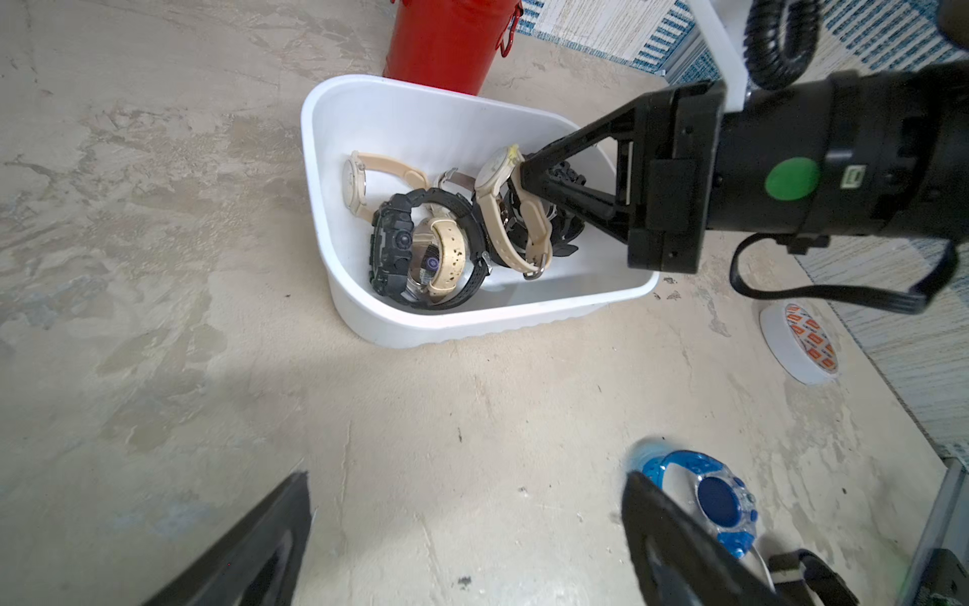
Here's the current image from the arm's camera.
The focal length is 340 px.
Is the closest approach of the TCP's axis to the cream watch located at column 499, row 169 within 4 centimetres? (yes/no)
No.
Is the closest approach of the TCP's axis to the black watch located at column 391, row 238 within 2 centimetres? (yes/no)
No.
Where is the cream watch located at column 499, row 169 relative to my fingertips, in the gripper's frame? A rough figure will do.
Right: 2 centimetres, up: 6 centimetres and forward: 17 centimetres.
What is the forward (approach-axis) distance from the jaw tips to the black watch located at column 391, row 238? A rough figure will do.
Roughly 12 centimetres.
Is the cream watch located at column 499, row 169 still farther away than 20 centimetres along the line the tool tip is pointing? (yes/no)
No.
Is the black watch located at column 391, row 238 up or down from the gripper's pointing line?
Up.
